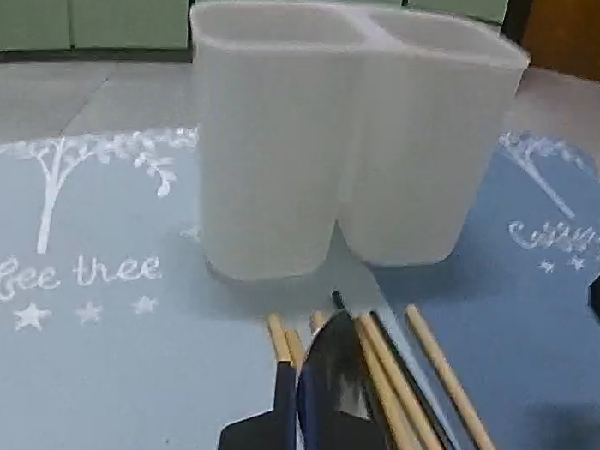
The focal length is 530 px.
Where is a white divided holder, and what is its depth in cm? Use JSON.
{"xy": [280, 68], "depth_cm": 18.9}
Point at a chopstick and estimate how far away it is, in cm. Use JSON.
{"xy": [433, 351], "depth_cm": 23.4}
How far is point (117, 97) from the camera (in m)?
1.59
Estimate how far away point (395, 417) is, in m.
0.20
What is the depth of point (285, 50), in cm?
18.5
